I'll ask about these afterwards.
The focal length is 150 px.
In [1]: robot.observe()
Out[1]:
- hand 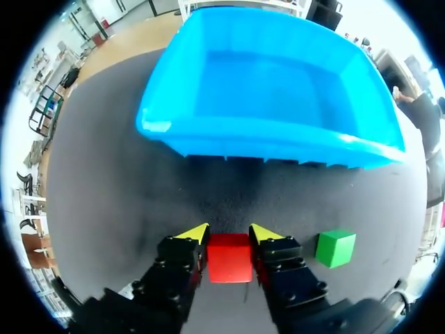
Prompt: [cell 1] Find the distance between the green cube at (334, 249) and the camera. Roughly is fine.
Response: about 0.09 metres

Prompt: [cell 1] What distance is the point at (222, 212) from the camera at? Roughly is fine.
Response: about 0.12 metres

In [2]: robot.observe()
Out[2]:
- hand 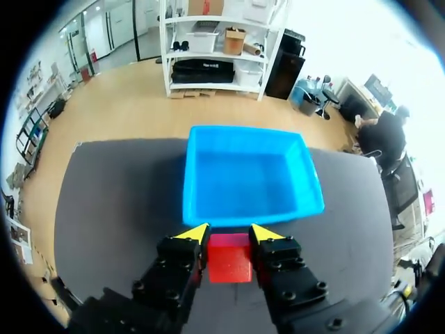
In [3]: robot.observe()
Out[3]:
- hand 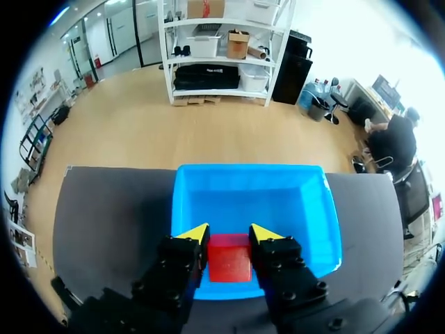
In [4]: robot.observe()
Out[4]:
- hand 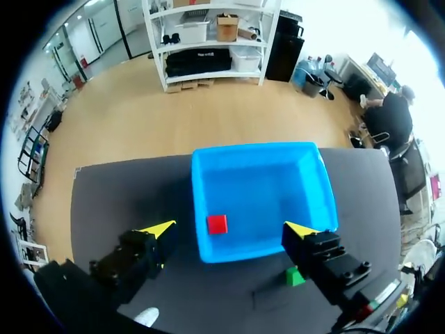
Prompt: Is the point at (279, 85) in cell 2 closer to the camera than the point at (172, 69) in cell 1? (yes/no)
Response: no

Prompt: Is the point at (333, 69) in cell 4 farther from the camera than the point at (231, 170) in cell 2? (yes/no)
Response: yes

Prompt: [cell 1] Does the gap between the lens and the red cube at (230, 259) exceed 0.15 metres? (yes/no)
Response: no

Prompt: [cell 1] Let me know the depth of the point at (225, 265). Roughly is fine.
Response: about 0.08 metres

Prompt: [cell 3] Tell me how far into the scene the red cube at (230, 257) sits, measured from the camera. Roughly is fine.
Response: about 0.08 metres

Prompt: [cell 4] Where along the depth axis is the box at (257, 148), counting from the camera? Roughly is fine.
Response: about 0.23 metres

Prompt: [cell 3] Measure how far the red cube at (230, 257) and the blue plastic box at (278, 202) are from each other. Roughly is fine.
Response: about 0.18 metres

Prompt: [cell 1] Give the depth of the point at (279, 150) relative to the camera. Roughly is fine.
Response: about 0.10 metres

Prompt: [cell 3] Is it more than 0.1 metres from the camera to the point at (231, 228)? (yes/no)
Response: yes

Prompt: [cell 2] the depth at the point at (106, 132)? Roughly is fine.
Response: about 1.14 metres

